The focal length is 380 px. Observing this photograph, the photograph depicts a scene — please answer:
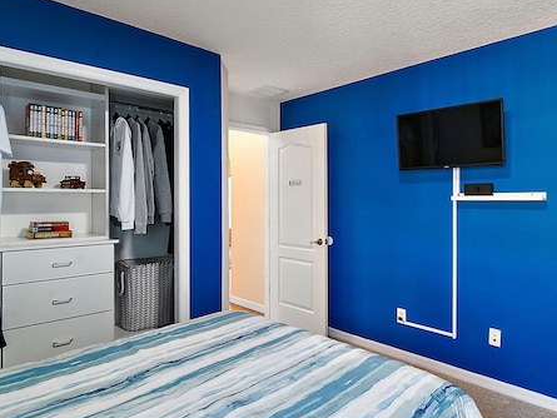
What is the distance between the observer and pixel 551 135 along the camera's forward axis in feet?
8.03

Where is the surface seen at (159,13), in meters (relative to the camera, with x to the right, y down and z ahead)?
(-0.72, -1.19, 2.24)

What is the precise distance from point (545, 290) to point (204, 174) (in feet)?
8.11

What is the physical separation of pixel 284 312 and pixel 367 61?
2.61 meters

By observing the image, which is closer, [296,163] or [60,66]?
[60,66]

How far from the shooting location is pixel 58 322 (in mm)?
2317

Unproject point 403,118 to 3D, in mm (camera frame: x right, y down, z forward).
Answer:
(1028, -749, 3070)

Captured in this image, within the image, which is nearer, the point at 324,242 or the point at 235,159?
the point at 324,242

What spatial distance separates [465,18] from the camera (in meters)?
2.28

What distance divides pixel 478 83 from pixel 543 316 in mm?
1674

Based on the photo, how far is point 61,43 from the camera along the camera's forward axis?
2.17 meters

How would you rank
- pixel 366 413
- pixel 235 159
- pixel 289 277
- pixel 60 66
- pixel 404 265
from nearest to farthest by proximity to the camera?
pixel 366 413 < pixel 60 66 < pixel 404 265 < pixel 289 277 < pixel 235 159

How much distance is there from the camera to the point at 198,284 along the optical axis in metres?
2.83

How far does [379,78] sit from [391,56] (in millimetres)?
428

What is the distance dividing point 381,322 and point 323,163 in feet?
5.06

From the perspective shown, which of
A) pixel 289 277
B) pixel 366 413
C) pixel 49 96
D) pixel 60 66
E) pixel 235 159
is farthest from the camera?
pixel 235 159

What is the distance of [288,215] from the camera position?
3.94 m

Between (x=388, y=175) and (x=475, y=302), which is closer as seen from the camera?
(x=475, y=302)

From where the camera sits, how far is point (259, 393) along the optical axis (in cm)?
135

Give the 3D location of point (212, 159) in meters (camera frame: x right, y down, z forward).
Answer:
(-0.51, -0.38, 2.90)

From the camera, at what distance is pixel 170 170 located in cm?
320

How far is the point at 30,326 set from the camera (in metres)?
2.22

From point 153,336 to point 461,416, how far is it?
1.37 metres
